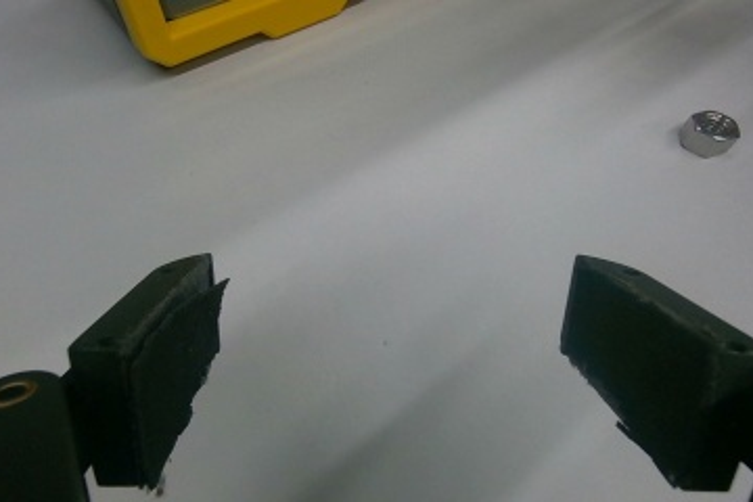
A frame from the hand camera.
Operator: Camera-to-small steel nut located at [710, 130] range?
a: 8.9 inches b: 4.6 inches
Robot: a: 8.9 inches
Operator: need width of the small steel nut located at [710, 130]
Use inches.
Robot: 0.9 inches
